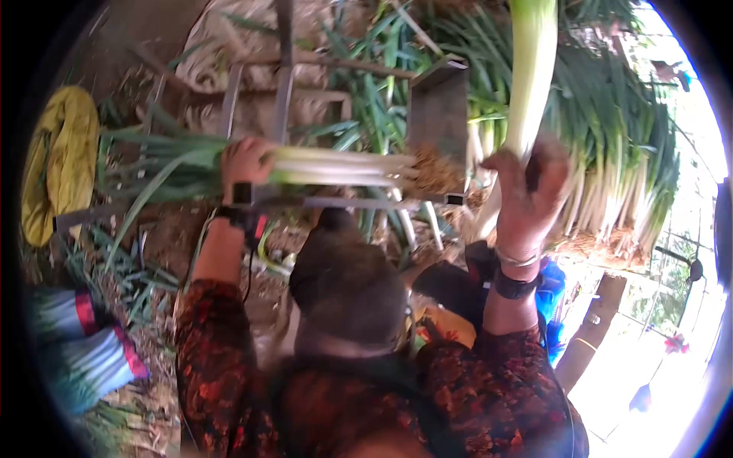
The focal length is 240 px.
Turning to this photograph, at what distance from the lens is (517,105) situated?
13.1cm

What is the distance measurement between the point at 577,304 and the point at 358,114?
1.821 metres

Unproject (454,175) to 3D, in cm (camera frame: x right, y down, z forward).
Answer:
(14.2, -10.8, 39.5)

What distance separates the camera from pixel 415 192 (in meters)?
0.493

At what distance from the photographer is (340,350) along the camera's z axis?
7.99 inches

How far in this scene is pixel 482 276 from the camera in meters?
0.270

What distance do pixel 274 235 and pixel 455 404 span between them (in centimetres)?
60.7

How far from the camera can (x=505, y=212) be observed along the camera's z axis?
193 mm

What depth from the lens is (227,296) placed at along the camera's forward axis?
274mm

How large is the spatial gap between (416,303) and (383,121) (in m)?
0.606

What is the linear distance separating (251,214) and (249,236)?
1.73 inches

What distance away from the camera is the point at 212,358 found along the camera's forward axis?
7.21 inches

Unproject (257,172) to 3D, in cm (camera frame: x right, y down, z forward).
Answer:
(-19.5, -10.3, 34.3)

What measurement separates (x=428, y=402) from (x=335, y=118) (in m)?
0.678

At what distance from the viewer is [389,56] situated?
543mm

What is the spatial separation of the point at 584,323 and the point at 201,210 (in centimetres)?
269.7

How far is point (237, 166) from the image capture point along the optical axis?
1.090 ft

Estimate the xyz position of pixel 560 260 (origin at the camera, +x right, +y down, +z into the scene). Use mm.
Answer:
(1029, 139, 1002)
